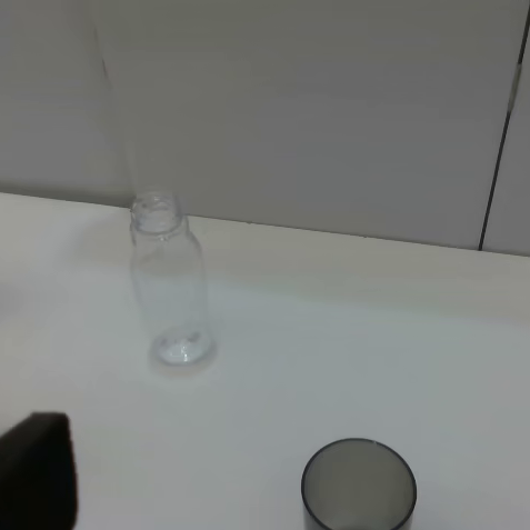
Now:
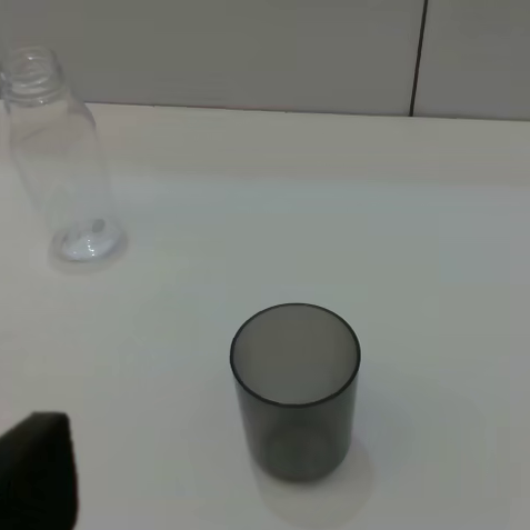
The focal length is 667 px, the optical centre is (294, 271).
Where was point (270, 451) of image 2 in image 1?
out of view
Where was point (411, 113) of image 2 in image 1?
[480, 248]
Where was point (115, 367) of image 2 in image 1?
[196, 469]
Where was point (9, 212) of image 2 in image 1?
[117, 313]
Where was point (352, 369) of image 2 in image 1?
[408, 509]
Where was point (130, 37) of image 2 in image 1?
[235, 166]
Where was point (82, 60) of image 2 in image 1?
[192, 182]
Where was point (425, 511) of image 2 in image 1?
out of view
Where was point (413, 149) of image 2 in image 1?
[481, 282]
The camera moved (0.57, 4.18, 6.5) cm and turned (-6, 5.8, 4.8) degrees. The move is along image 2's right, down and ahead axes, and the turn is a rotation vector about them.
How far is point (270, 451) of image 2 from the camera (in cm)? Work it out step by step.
Match in image 1: out of view, so can't triangulate
Estimated depth ≈ 37.4 cm
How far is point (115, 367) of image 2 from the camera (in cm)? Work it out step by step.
Match in image 1: (196, 469)
Lens distortion: small
Without the rotation = (196, 469) rotated by (6, -5.8, -4.8) degrees = (143, 408)
Disparity in y = 408 - 367 = 41 px
Pixels from centre = 408 - 271 = 137 px
Depth = (focal length × move down - pixels from centre × move ahead) / disparity = (667 × 4.18 - 137 × 6.5) / 41 = (2788.06 - 890.5) / 41 = 1897.56 / 41 = 46.3 cm
